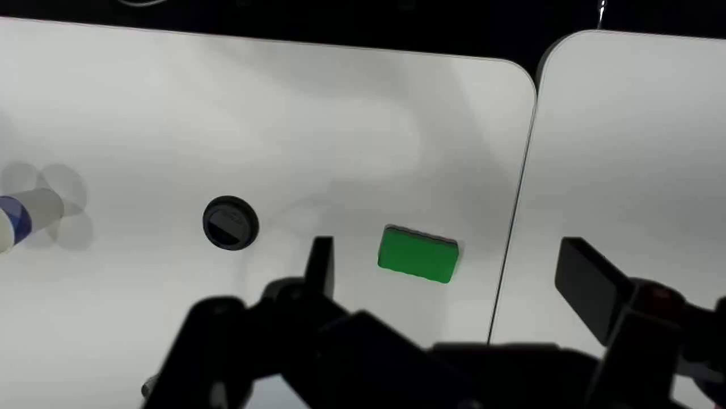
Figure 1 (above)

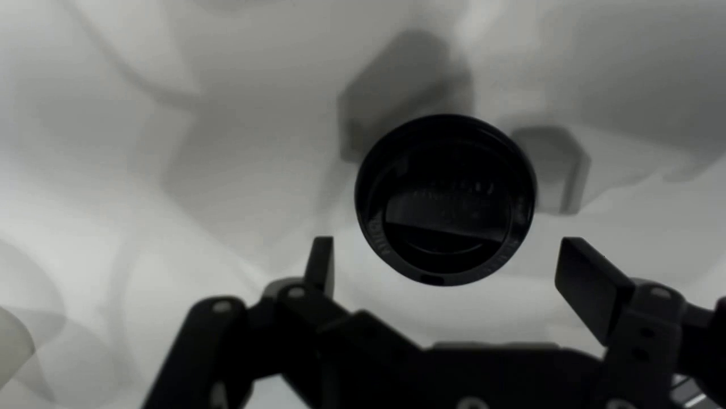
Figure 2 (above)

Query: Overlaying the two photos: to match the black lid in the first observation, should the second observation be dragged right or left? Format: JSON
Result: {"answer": "left"}
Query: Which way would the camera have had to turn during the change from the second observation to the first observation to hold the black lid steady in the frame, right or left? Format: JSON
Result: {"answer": "left"}
